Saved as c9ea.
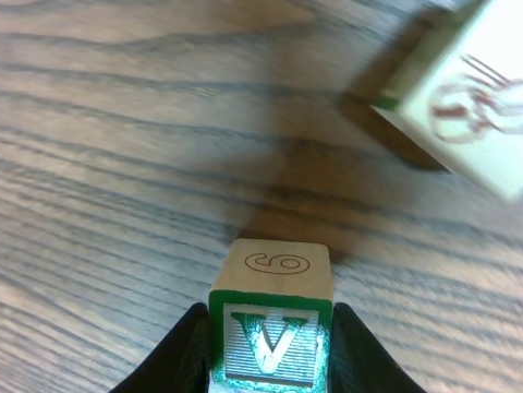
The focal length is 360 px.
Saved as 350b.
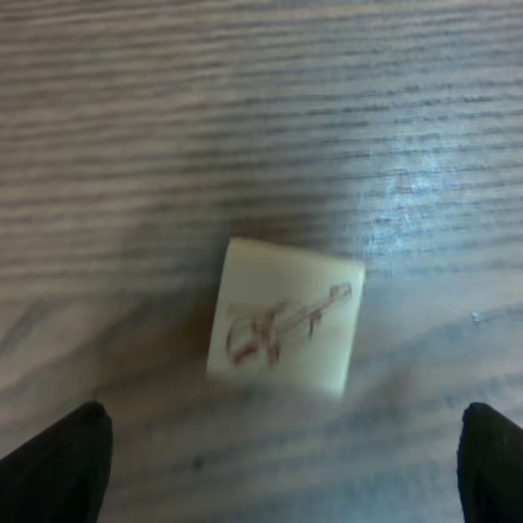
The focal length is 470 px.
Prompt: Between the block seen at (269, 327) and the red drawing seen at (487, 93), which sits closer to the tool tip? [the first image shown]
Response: It's the block that's closer.

